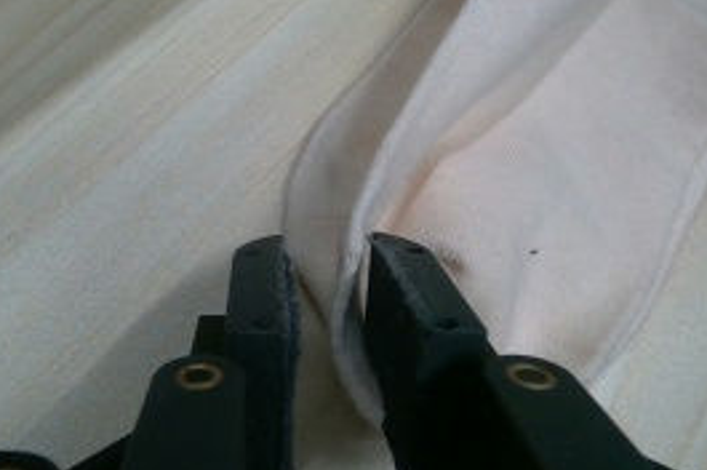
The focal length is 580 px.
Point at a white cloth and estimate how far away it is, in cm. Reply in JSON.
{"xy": [534, 161], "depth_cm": 12.1}
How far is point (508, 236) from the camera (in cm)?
10.8
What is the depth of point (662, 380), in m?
0.124
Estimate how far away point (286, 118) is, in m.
0.133
